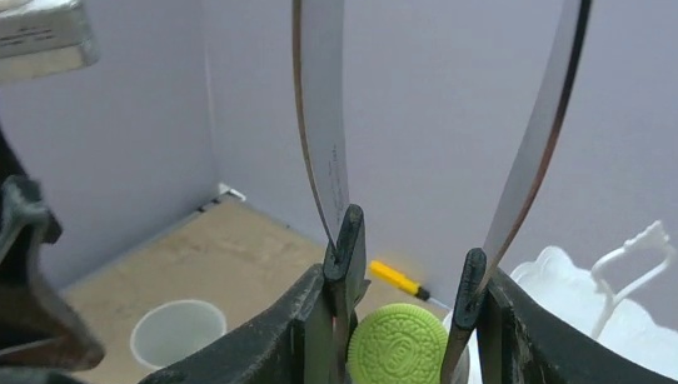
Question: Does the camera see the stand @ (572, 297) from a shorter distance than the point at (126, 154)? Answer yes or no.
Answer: yes

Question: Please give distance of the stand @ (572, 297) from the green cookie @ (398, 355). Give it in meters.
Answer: approx. 0.264 meters

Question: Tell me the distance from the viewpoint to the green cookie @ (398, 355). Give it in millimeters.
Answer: approx. 124 millimeters

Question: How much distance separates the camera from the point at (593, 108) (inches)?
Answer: approx. 19.5 inches

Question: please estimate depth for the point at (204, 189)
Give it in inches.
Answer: approx. 35.6 inches

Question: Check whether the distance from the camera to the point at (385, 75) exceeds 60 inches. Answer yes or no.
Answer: no

